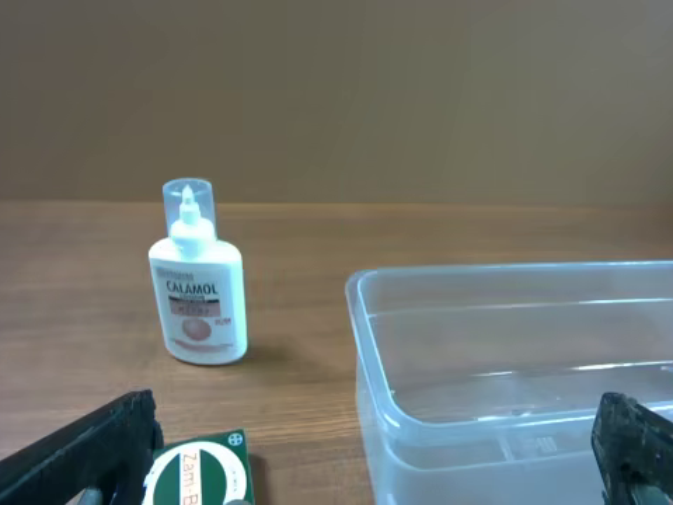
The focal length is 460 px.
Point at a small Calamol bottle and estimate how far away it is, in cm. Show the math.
Pixel: (195, 293)
Endpoints: (152, 277), (241, 267)
Size in the image = √((241 − 152)² + (277 − 267)²) = 90 px
Real size ≈ 6.1 cm
Distance from the camera = focal length × real size / size in the image = 460 × 6.1 / 90 = 31.2 cm
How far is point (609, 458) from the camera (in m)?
0.089
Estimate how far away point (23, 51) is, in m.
0.483
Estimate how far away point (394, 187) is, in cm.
63.9
